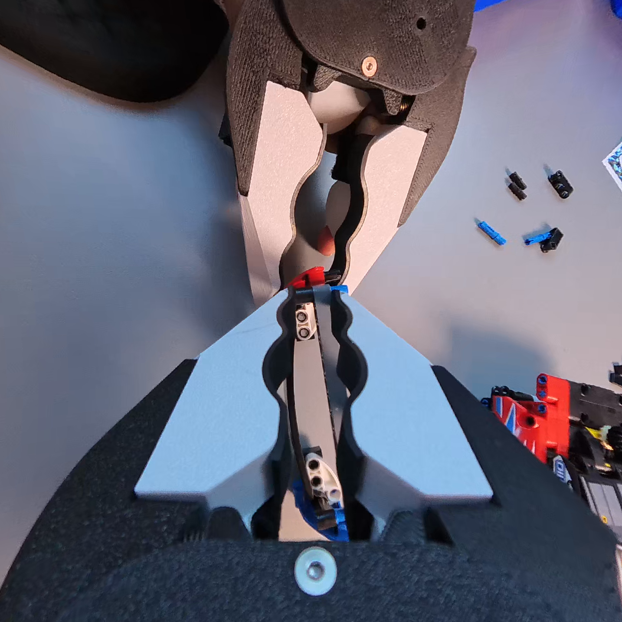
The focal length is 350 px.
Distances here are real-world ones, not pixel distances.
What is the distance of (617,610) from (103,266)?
0.667 ft

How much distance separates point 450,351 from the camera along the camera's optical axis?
0.23 metres

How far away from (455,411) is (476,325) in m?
0.18

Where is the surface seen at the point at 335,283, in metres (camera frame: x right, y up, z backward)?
(0.013, 0.013, -0.172)

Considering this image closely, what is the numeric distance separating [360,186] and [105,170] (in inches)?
5.16

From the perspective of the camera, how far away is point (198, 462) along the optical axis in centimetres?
6.8

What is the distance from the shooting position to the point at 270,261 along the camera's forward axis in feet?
0.51

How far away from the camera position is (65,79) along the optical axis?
7.41 inches

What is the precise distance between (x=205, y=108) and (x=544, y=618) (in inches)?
9.67

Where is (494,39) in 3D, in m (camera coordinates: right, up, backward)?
(0.159, 0.233, -0.308)

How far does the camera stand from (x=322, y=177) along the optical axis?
8.88 inches

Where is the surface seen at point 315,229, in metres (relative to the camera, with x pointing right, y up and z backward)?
(0.004, 0.049, -0.216)

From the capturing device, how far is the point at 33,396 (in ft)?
0.51

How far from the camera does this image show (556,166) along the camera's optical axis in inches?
11.88

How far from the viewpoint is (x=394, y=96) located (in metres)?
0.14

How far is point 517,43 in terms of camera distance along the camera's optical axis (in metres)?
0.32

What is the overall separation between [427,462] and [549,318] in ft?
0.83
